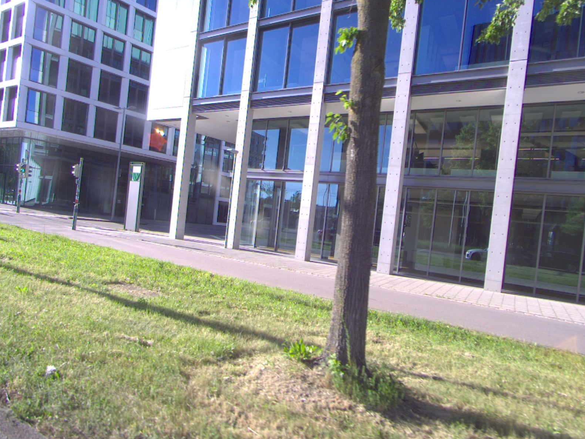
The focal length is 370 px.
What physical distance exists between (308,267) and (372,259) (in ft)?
34.5

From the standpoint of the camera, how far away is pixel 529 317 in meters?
8.54

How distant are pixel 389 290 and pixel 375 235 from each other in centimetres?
783

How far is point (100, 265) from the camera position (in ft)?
26.7

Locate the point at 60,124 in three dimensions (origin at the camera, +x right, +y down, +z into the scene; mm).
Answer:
(-20764, -8169, 33378)

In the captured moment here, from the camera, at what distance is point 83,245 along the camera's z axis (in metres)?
13.1

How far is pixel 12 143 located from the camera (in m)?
36.4

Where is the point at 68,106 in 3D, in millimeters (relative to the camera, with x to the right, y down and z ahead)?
(-20217, -9823, 33750)

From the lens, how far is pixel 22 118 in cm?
3140

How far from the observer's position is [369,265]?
10.2ft

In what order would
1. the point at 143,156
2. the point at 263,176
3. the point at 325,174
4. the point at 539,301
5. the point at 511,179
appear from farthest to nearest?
the point at 143,156 > the point at 263,176 > the point at 325,174 > the point at 511,179 > the point at 539,301

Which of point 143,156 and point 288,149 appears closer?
point 288,149

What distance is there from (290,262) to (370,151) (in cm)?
1159

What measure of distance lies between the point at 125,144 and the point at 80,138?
4088mm

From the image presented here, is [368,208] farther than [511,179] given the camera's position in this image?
No

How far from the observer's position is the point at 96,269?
287 inches

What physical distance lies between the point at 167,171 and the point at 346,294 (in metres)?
40.8

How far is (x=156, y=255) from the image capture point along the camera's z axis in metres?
12.8

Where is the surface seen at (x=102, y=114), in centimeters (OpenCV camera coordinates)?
(-1833, -972, 3591)

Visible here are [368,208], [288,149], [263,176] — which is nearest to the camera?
[368,208]

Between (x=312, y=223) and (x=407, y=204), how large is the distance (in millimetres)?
4142

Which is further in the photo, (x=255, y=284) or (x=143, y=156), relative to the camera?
(x=143, y=156)

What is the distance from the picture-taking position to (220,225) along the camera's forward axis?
5082 cm
